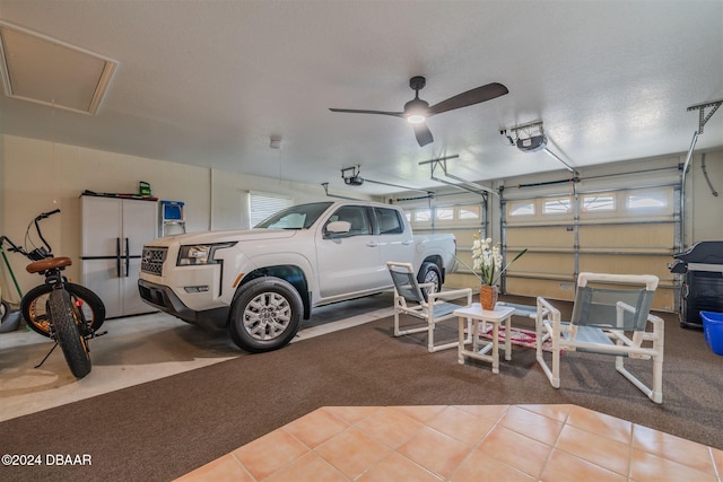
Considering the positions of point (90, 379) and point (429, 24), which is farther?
point (90, 379)

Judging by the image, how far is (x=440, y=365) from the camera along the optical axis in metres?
2.89

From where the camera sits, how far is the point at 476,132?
4.20 metres

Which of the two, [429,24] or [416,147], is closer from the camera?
[429,24]

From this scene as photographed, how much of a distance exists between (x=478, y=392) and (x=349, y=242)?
242 centimetres

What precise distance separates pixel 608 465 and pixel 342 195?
7.95 m

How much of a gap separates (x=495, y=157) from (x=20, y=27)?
19.5 ft

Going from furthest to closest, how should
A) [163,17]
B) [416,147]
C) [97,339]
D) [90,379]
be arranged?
[416,147]
[97,339]
[90,379]
[163,17]

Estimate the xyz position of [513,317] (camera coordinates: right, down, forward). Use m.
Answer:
(2.52, 1.27, 4.87)

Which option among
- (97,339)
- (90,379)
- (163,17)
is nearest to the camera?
(163,17)

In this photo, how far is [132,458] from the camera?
165cm

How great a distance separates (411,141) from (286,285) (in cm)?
288

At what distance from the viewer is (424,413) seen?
2078 mm

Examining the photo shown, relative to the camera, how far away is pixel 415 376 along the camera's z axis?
265 centimetres

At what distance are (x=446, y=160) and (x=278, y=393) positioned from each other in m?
4.97

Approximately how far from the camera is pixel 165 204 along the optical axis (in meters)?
5.45

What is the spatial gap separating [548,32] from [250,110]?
116 inches

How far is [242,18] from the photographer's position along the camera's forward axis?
2.01 metres

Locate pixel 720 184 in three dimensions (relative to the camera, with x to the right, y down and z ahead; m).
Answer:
(6.05, -0.95, 4.96)

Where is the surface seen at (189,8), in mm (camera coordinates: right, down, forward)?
(-1127, -1522, 1922)

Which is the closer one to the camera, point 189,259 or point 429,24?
point 429,24

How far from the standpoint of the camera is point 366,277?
4.34 meters

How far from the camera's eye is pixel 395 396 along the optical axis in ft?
7.57
